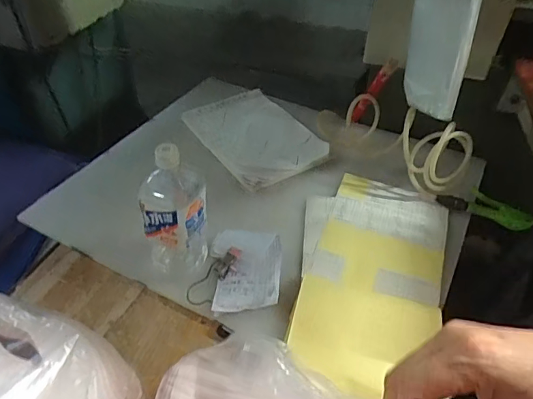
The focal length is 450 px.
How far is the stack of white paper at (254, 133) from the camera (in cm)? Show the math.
Opposite edges: (181, 117), (329, 152)
Physical size ≈ 32.2 cm
Size in the image = √((329 − 181)² + (152 − 117)²) = 152 px
Distance from the camera = focal length × physical size / size in the image = 450 × 32.2 / 152 = 95.3 cm
